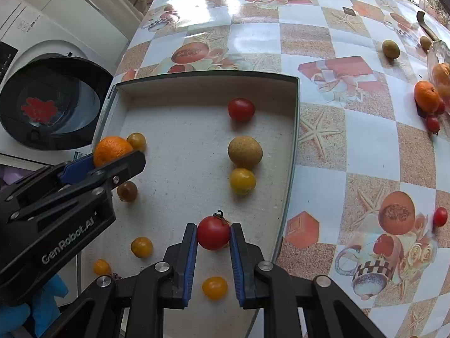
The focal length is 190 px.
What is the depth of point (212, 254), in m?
0.166
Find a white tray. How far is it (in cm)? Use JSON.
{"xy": [182, 118], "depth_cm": 19.5}
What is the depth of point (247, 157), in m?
0.147
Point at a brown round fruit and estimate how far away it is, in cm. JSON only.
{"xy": [126, 191], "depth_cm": 18.4}
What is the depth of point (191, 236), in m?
0.103
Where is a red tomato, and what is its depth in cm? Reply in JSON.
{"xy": [240, 108], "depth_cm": 16.0}
